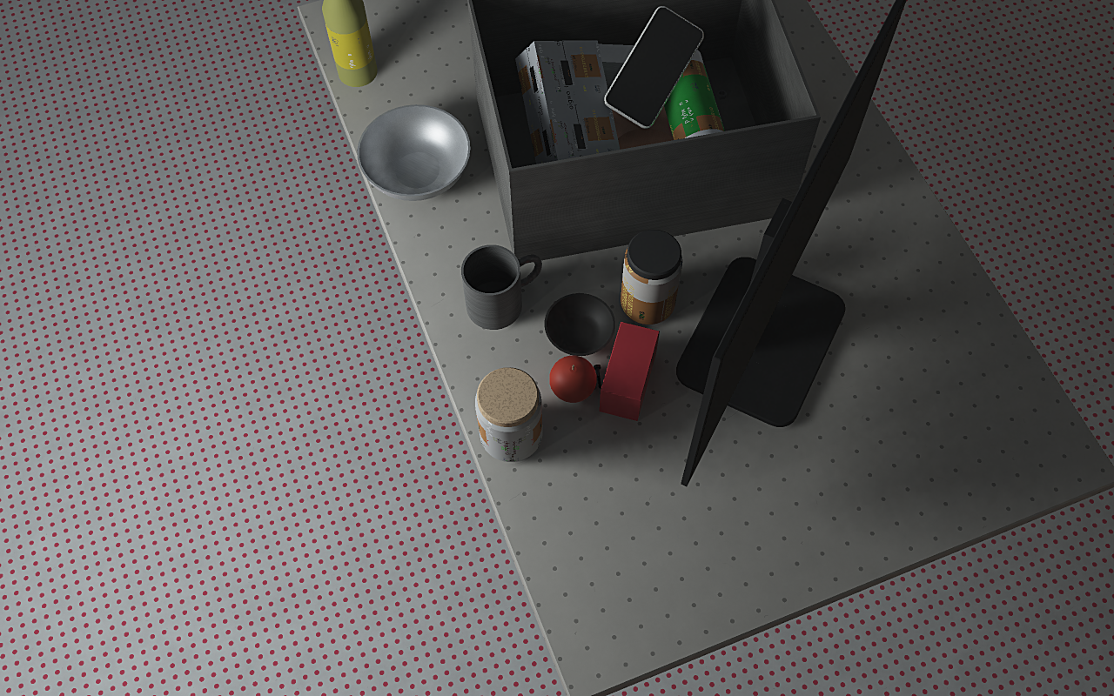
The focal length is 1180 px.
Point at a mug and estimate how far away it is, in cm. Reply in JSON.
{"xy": [494, 277], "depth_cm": 162.1}
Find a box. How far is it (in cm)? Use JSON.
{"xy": [566, 99], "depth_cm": 153.2}
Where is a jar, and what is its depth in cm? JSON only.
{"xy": [651, 277], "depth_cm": 149.1}
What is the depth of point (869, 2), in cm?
285.8
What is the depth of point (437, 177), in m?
1.710
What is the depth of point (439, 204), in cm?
169.3
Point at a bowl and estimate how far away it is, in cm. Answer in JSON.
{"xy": [413, 152], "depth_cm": 173.0}
